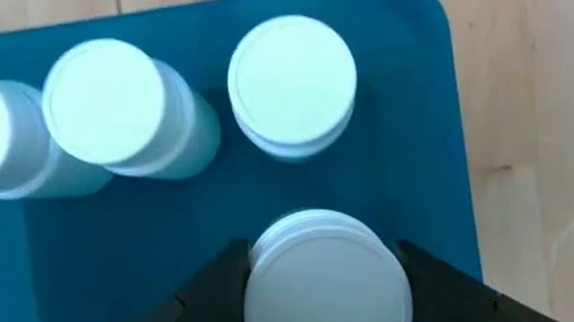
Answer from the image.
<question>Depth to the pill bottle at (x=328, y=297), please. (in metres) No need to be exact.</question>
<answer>0.09 metres.</answer>
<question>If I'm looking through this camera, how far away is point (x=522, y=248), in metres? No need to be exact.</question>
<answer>0.19 metres.</answer>
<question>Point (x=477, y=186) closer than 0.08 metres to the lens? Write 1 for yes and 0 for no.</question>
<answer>0</answer>
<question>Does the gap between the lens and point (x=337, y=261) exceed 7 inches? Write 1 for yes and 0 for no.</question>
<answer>0</answer>
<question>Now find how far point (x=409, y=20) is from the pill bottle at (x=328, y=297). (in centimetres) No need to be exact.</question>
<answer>9 centimetres.</answer>
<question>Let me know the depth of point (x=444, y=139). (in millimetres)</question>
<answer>124 millimetres.</answer>
